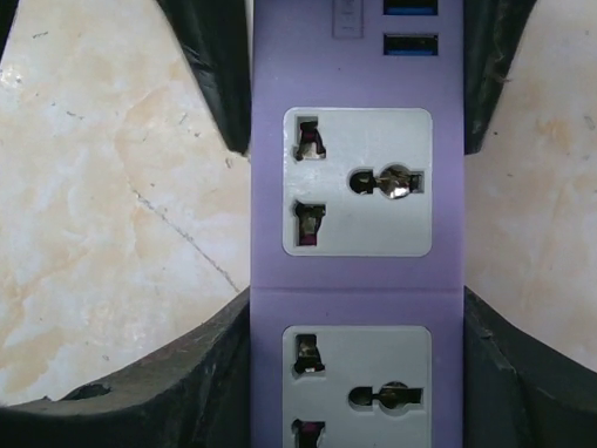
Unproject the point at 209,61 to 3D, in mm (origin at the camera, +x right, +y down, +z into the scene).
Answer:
(-18, -34, 109)

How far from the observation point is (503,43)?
0.096m

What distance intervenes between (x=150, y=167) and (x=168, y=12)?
0.104m

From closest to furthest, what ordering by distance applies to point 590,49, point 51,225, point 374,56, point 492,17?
point 492,17
point 374,56
point 590,49
point 51,225

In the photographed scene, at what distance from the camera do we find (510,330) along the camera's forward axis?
10.0 cm

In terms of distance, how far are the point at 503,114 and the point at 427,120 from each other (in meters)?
0.089

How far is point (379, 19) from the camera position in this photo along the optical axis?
0.372 feet

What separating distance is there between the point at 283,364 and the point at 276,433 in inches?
0.60

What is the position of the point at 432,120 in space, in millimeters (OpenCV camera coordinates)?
(30, -23, 111)

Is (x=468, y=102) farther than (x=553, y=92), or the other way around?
(x=553, y=92)

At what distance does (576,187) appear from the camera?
17.9cm

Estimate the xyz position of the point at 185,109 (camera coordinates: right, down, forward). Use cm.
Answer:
(-4.1, -4.3, 19.9)

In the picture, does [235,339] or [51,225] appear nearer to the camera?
[235,339]

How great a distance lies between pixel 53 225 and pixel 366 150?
14.1 centimetres

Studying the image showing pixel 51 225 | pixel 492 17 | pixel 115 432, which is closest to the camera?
pixel 115 432

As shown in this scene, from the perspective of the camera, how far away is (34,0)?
20.7 cm

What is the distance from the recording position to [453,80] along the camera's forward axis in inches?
4.36

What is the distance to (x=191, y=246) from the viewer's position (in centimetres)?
19.8

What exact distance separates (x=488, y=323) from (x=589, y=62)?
13.1 cm

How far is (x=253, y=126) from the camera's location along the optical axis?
0.117m

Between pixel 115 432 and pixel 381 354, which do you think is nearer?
pixel 115 432

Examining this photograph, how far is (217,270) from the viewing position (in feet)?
0.645

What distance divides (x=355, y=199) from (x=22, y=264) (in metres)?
0.149
